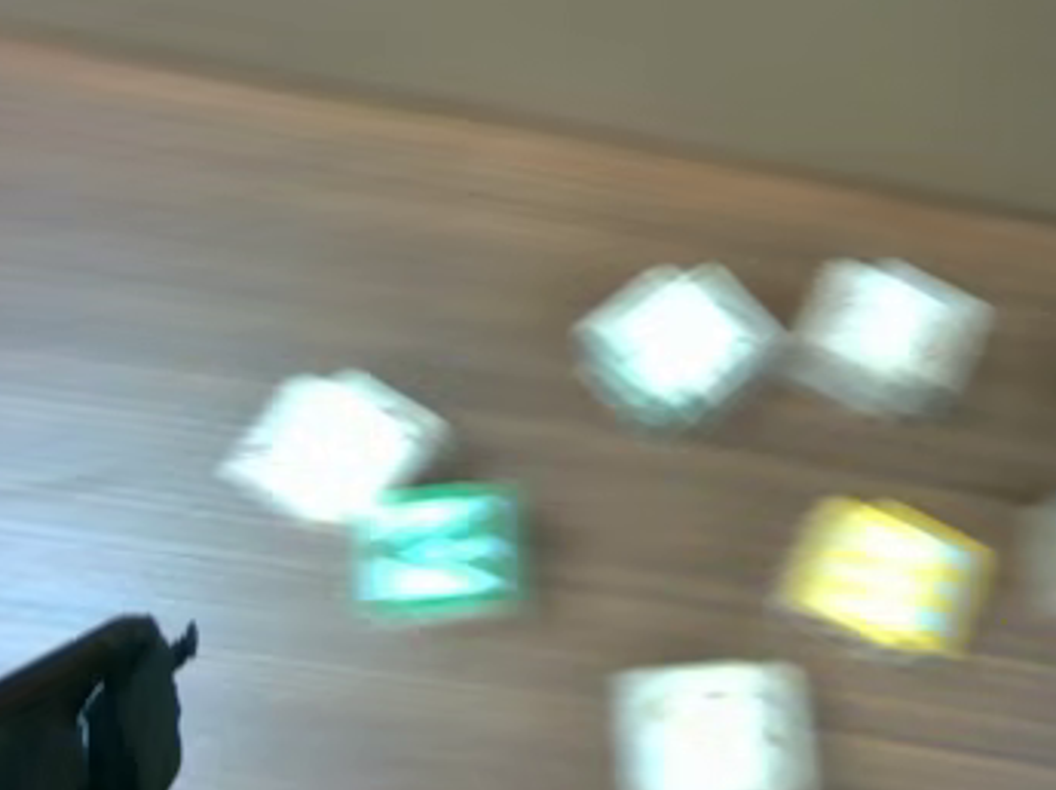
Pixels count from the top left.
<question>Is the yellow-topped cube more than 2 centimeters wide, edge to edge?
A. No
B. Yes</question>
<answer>B. Yes</answer>
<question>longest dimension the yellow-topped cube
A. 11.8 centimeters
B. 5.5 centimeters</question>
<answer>B. 5.5 centimeters</answer>
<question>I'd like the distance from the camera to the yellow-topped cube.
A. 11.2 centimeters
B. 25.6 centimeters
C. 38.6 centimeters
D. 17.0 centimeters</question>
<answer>B. 25.6 centimeters</answer>
